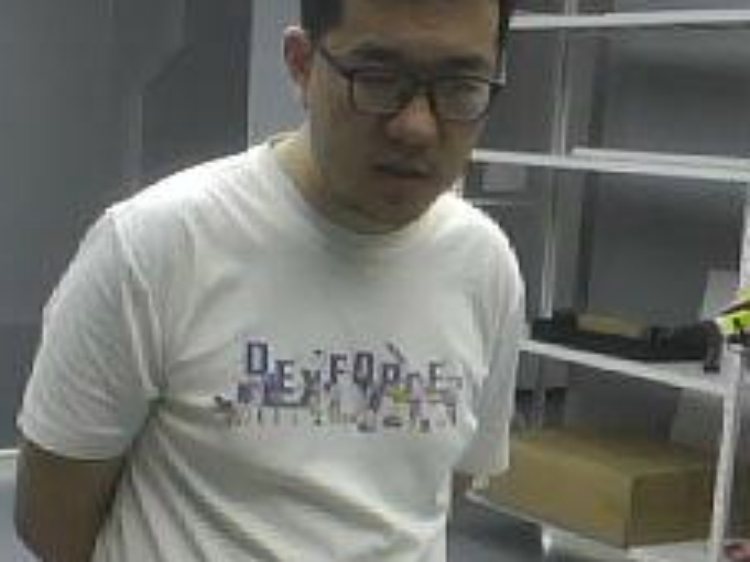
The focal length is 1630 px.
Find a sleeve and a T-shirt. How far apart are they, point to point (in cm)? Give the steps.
Sleeve: at (90, 388), depth ≈ 144.8 cm
T-shirt: at (299, 378), depth ≈ 143.5 cm
Difference across the image ≈ 18.5 cm
Depth difference = 144.8 - 143.5 = 1.3 cm
Distance = √(difference across the image² + depth difference²) = √(18.5² + 1.3²) = 18.5 cm
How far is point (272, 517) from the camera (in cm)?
145.5
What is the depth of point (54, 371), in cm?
146.7
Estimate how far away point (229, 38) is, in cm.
636.2
